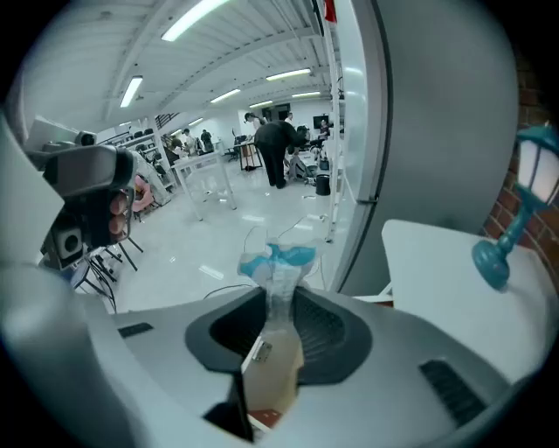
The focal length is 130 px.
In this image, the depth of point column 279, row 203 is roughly 1.79m.
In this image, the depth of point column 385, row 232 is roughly 0.14m.
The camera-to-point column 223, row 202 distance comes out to 2.12m.
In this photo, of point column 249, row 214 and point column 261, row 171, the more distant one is point column 261, row 171.
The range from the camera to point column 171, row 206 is 2.48m.
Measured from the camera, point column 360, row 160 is 0.28m away.
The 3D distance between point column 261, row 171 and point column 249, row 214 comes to 1.95m.
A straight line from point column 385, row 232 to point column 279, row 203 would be 1.67m long.
